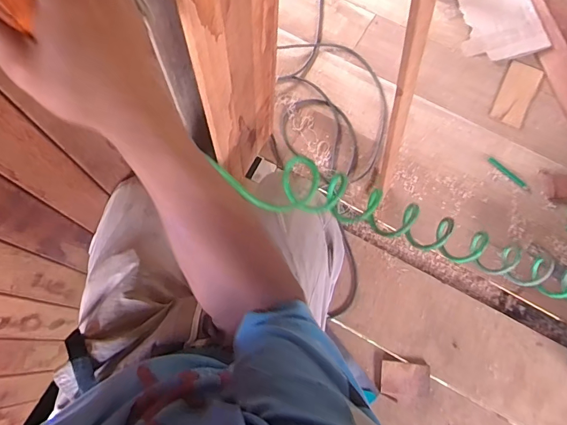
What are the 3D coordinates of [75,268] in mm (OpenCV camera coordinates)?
(-350, 95, 684)

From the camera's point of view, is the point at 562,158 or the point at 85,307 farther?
the point at 562,158

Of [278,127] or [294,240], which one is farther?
[278,127]

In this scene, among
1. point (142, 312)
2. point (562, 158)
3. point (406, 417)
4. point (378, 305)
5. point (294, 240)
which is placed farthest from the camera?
point (562, 158)

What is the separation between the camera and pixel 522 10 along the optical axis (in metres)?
1.129

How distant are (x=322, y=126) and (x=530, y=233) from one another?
1.719 ft

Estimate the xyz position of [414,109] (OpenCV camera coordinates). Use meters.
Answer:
(0.320, -0.253, 1.055)

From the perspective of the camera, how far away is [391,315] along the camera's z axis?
901 mm

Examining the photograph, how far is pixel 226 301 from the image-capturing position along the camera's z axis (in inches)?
14.57

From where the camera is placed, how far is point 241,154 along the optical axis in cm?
88.9

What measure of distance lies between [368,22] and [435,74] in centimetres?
22.9

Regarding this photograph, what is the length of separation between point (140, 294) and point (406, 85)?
0.472 m

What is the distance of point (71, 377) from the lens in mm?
518

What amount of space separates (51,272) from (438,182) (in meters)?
0.829

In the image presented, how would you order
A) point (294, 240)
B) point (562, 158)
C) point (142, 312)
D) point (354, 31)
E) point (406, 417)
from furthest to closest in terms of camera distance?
point (354, 31)
point (562, 158)
point (406, 417)
point (294, 240)
point (142, 312)

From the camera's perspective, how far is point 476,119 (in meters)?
1.062

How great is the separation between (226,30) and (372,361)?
0.673 meters

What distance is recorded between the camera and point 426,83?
1.136 m

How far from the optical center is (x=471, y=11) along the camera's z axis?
3.743 ft

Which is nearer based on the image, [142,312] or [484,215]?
[142,312]

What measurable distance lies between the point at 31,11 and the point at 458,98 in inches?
41.55

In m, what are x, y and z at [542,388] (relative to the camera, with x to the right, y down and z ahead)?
(0.482, 0.329, 0.819)

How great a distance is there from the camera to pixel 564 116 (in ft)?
3.430
